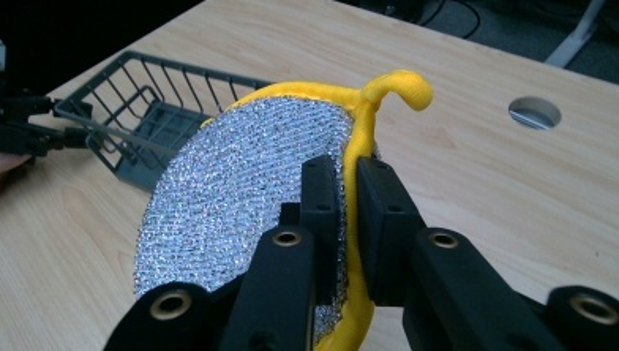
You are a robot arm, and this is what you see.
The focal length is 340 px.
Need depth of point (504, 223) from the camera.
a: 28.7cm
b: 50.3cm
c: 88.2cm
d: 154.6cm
a: 28.7cm
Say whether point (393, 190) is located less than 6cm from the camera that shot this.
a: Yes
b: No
b: No
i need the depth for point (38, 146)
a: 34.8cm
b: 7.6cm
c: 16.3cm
a: 34.8cm
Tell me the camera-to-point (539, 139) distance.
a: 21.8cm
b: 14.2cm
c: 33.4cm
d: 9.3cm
c: 33.4cm
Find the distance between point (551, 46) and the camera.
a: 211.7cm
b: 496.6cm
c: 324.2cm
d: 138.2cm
d: 138.2cm
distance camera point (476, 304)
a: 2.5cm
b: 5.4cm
b: 5.4cm
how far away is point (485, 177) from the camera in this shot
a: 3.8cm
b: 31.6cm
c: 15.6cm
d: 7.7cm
b: 31.6cm
